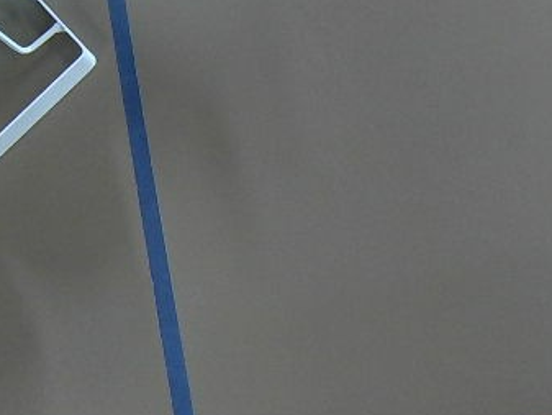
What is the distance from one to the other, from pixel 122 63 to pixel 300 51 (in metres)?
0.098

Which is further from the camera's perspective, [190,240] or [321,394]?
[190,240]

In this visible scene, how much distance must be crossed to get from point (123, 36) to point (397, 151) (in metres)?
0.164

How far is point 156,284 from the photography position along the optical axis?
39.4cm

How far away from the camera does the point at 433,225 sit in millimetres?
371

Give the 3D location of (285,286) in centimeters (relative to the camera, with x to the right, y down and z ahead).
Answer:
(0.5, 3.9, 38.0)

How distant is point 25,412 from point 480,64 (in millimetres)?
291

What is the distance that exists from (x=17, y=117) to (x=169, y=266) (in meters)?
0.122

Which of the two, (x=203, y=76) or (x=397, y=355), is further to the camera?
(x=203, y=76)

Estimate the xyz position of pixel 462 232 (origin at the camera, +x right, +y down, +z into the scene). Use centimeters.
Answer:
(9.2, 1.2, 36.8)

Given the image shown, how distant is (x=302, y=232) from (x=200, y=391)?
0.307 ft

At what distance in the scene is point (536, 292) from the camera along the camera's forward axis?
354mm

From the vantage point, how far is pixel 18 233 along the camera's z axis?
415 mm

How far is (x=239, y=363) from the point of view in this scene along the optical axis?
0.376m

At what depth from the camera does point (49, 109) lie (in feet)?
1.400

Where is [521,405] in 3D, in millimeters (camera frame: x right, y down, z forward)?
(115, 92, 344)

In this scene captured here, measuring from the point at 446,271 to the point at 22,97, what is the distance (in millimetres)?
247

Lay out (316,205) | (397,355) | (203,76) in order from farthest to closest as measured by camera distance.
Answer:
(203,76)
(316,205)
(397,355)

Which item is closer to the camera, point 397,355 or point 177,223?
point 397,355

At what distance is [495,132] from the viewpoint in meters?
0.376

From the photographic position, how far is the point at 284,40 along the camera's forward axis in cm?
40.9

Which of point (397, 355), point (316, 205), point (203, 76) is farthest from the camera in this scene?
point (203, 76)

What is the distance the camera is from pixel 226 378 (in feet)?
1.232
